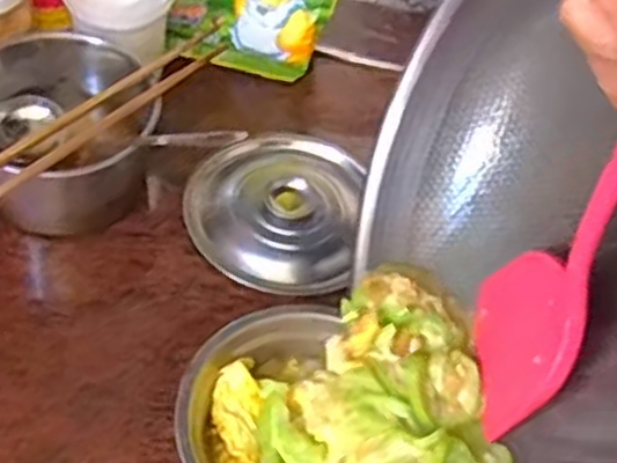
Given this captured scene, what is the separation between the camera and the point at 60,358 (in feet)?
1.897

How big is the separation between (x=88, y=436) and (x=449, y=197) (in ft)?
0.928

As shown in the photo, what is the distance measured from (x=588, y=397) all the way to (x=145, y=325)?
12.08 inches

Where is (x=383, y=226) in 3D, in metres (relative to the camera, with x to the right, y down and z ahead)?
(0.048, -0.003, 0.559)

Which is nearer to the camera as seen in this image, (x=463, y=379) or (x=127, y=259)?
(x=463, y=379)

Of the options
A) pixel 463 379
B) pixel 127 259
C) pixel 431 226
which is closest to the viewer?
pixel 463 379

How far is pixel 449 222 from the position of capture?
55.1 centimetres

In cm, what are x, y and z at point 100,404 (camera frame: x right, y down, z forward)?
(-14.2, 11.8, 56.0)

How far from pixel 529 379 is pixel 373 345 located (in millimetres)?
93

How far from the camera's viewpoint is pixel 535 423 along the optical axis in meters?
0.470

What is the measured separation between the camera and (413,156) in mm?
559

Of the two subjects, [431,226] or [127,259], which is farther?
[127,259]

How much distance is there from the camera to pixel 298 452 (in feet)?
1.720

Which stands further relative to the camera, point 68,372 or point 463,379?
point 68,372

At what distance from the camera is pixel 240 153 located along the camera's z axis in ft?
2.313

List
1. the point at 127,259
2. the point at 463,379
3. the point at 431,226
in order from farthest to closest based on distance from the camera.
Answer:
the point at 127,259 > the point at 431,226 > the point at 463,379

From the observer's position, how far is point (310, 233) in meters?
0.692

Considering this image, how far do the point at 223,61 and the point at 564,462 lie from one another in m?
0.507

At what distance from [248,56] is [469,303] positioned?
37.5 centimetres

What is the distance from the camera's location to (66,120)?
2.029ft

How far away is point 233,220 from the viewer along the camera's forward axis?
0.692 meters

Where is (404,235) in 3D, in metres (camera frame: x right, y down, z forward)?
(0.061, 0.003, 0.556)

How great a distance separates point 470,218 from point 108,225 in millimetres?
284
